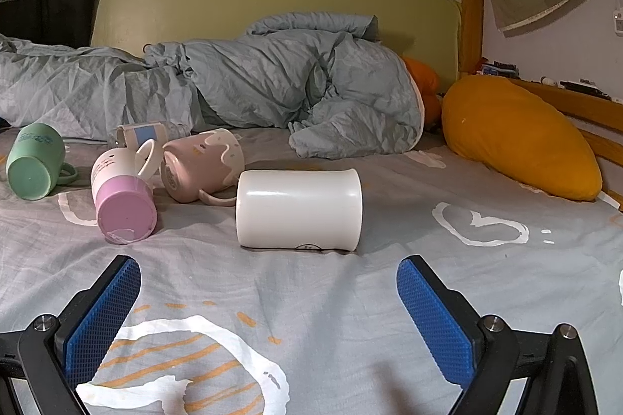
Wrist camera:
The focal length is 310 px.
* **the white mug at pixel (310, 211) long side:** 111 millimeters.
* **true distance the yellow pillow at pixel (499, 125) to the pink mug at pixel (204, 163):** 640 millimeters.
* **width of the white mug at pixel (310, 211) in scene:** 72 millimeters.
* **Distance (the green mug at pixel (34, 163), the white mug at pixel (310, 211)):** 349 millimeters.
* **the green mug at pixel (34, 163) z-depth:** 317 millimeters.
